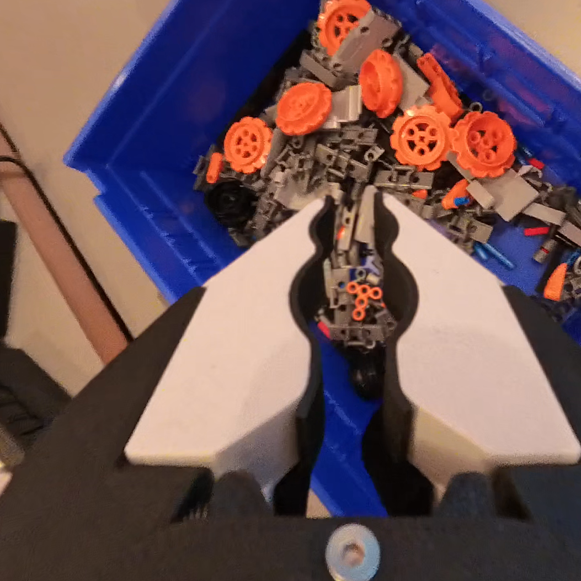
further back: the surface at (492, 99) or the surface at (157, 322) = the surface at (492, 99)
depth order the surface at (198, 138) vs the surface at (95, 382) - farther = the surface at (198, 138)
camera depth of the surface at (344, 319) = 30.2 centimeters
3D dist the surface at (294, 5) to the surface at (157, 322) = 27.2 centimeters
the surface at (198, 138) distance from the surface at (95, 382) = 27.9 centimeters
